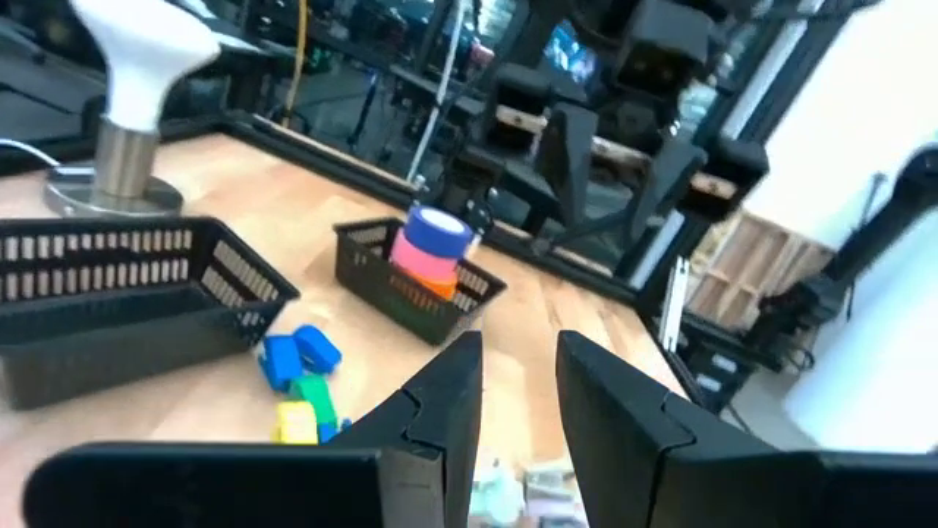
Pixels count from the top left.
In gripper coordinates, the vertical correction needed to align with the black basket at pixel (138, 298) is 7.6 cm down.
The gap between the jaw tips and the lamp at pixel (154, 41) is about 39.3 cm.
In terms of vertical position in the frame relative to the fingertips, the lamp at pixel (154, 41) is further up.
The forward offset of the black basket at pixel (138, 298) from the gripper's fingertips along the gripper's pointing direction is 20.5 cm.
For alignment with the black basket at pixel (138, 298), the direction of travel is left.
